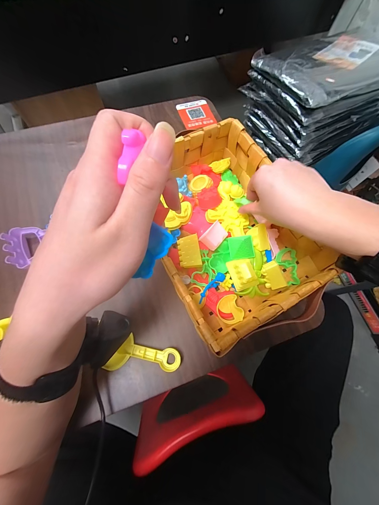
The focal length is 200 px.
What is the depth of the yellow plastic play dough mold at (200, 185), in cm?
39.3
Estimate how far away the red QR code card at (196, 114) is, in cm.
49.7
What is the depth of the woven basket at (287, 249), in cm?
34.4
